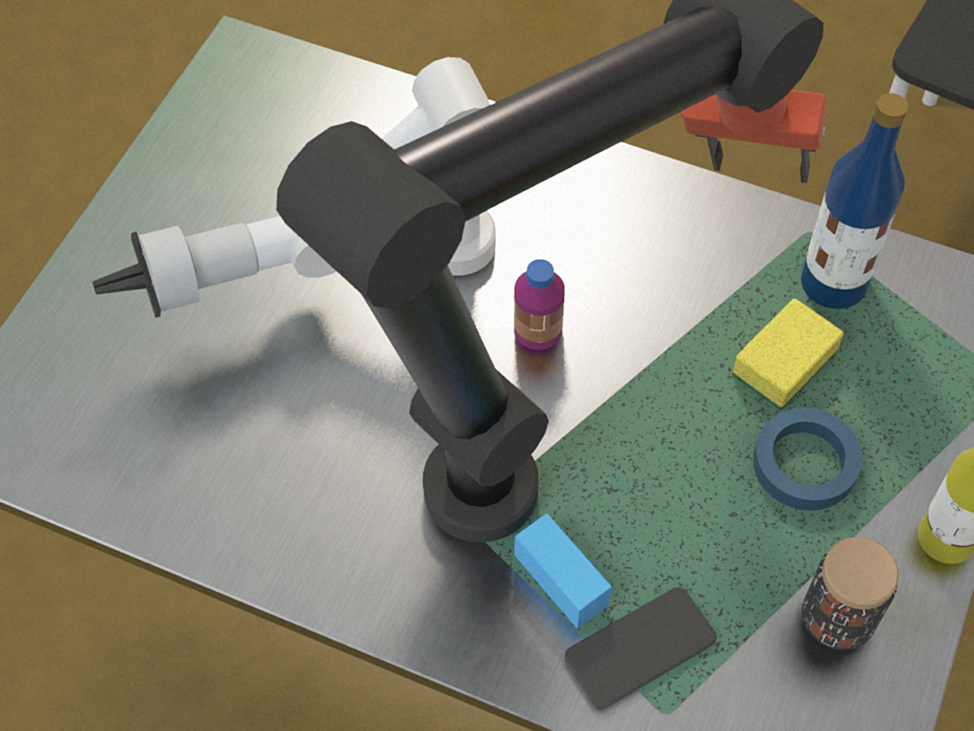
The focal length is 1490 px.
Operator: What depth would a depth sensor at the camera report for the jar at pixel (850, 593)?
A. 5.03 m B. 9.58 m C. 2.64 m D. 1.38 m
Robot: D
Operator: Give me the depth of the bottle at pixel (856, 212).
A. 1.54 m B. 2.55 m
Robot: A
Operator: How far into the scene is the sponge at pixel (787, 353), counting from the camera?
A. 1.61 m B. 3.06 m
Robot: A
